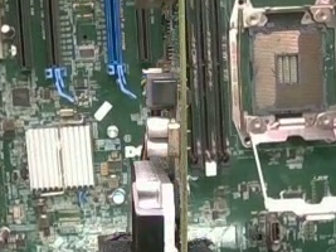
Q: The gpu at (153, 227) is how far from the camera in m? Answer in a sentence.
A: I'd say 0.134 m.
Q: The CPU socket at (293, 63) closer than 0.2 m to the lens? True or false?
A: False.
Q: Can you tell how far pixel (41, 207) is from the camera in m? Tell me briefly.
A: Depth: 0.343 m.
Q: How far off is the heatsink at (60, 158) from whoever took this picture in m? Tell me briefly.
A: Roughly 0.337 m from the viewpoint.
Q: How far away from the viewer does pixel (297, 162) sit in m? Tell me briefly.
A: Estimated at 0.352 m.
